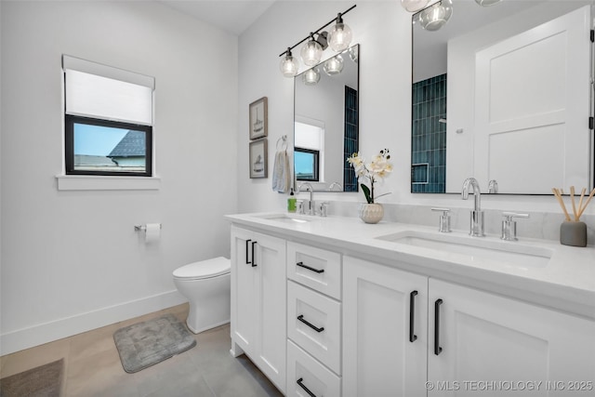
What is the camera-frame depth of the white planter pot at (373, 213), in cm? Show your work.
Edges: (360, 213), (383, 213)
Physical size across the line of sight: about 12.3 cm
Size in the image = 383 - 360 = 23 px
Focal length: about 260 px
Depth = focal length * physical size / size in the image = 260 * 12.3 / 23 = 139.0 cm
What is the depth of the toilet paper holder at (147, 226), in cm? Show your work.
Edges: (133, 228), (162, 225)
Physical size across the line of sight: about 24.1 cm
Size in the image = sqrt((162 - 133)^2 + (228 - 225)^2) = 29 px
Depth = focal length * physical size / size in the image = 260 * 24.1 / 29 = 216.1 cm
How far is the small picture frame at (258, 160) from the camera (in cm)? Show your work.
Edges: (258, 139), (258, 178)
Physical size across the line of sight: about 37.5 cm
Size in the image = 178 - 139 = 39 px
Depth = focal length * physical size / size in the image = 260 * 37.5 / 39 = 250.0 cm
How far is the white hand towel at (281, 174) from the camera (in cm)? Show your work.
Edges: (283, 149), (282, 193)
Physical size across the line of sight: about 35.7 cm
Size in the image = sqrt((283 - 282)^2 + (193 - 149)^2) = 44 px
Depth = focal length * physical size / size in the image = 260 * 35.7 / 44 = 211.0 cm
